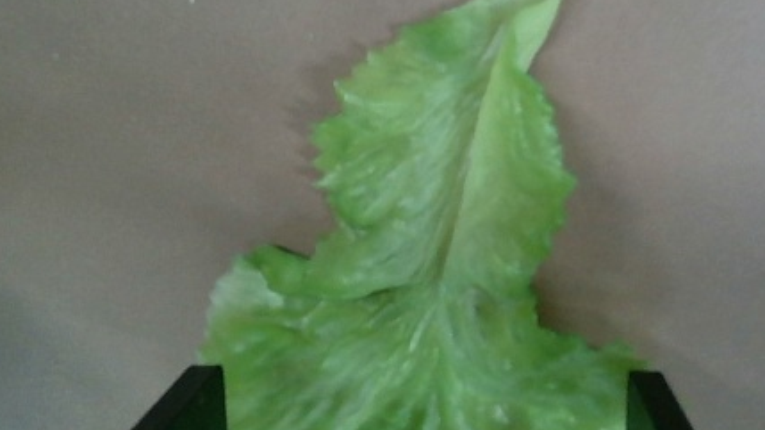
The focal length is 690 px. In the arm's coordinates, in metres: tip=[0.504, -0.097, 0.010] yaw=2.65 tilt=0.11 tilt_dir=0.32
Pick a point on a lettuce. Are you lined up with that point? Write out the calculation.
Lettuce: at (411, 418)
Going straight down, the gripper lands at: (433, 376)
Offset right in the image ≈ -0.006 m
Offset up in the image ≈ -0.011 m
Image right, in the arm's axes = (cos(yaw), sin(yaw)) = (cos(2.65), sin(2.65)) = (-0.882, 0.472)
Image up, in the arm's axes = (-sin(yaw), cos(yaw)) = (-0.472, -0.882)
Move = offset right × image right + offset up × image up = -0.006 × (-0.882, 0.472) + (-0.011) × (-0.472, -0.882) = (0.010, 0.007) m
New position = tip + move = (0.504, -0.097) + (0.010, 0.007) = (0.514, -0.090) m
Length of the move = √(0.010² + 0.007²) = 0.012 m
Lined up (within 0.02 m)? 0.012 < 0.02, so yes
